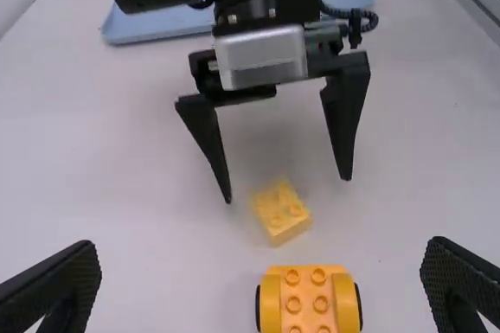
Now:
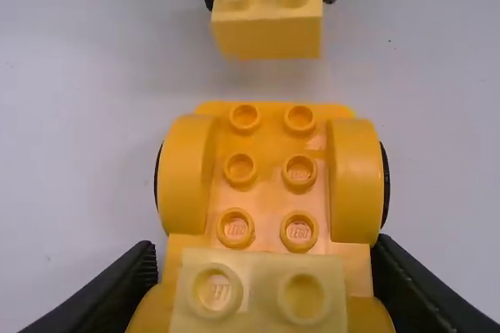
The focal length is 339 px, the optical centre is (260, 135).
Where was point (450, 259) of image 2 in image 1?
out of view
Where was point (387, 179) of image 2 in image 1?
on the gripper
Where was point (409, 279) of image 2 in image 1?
on the gripper
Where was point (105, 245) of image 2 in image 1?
out of view
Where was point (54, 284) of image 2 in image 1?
out of view
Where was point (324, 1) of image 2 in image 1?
moved
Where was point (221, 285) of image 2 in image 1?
out of view
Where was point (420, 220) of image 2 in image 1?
out of view
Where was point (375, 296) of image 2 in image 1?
on the gripper
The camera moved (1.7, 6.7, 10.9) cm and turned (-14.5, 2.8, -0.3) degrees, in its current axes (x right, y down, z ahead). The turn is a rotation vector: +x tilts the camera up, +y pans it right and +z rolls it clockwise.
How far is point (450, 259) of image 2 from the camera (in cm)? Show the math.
Same point in image 1: out of view, so can't triangulate
Depth ≈ 9.9 cm
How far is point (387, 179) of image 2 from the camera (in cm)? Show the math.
Same point in image 1: it moves with the camera, so can't triangulate
Depth ≈ 8.7 cm
